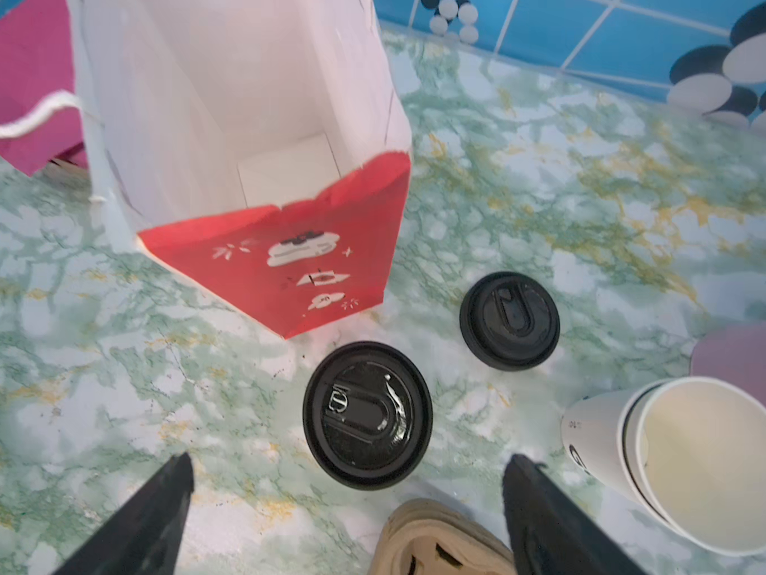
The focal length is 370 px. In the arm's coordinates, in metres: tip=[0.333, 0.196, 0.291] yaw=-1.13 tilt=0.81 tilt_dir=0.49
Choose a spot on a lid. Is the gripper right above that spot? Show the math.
Lid: pixel (368, 409)
Going straight down, the gripper lands at: (353, 433)
Error right in the image ≈ 0.011 m
Error up in the image ≈ 0.014 m
Image right, in the arm's axes = (cos(yaw), sin(yaw)) = (cos(-1.13), sin(-1.13)) = (0.427, -0.904)
Image up, in the arm's axes = (-sin(yaw), cos(yaw)) = (0.904, 0.427)
Move = error right × image right + error up × image up = 0.011 × (0.427, -0.904) + 0.014 × (0.904, 0.427) = (0.017, -0.004) m
Goal = tip + move = (0.333, 0.196) + (0.017, -0.004) = (0.350, 0.192) m
Length of the move = √(0.017² + (-0.004)²) = 0.017 m
Lined up (within 0.02 m)? 0.017 < 0.02, so yes
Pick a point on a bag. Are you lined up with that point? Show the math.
Bag: pixel (212, 7)
Going straight down, the gripper lands at: (353, 433)
Error right in the image ≈ -0.101 m
Error up in the image ≈ 0.280 m
Image right, in the arm's axes = (cos(yaw), sin(yaw)) = (cos(-1.13), sin(-1.13)) = (0.427, -0.904)
Image up, in the arm's axes = (-sin(yaw), cos(yaw)) = (0.904, 0.427)
Move = error right × image right + error up × image up = -0.101 × (0.427, -0.904) + 0.280 × (0.904, 0.427) = (0.210, 0.211) m
Goal = tip + move = (0.333, 0.196) + (0.210, 0.211) = (0.543, 0.407) m
Length of the move = √(0.210² + 0.211²) = 0.298 m
Lined up (within 0.02 m)? 0.298 ≥ 0.02, so no
